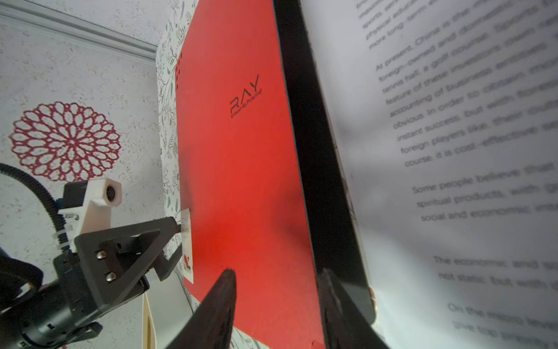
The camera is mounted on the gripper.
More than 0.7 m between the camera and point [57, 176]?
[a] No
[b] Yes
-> [a] No
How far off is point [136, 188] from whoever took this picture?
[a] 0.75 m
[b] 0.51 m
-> [b] 0.51 m
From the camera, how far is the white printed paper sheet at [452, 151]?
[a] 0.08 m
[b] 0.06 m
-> [a] 0.08 m
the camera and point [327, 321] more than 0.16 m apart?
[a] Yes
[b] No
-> [b] No
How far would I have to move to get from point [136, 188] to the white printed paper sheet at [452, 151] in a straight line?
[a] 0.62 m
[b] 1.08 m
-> [a] 0.62 m
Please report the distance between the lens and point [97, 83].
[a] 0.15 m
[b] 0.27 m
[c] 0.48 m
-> [c] 0.48 m
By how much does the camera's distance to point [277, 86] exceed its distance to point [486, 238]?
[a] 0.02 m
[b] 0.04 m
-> [b] 0.04 m
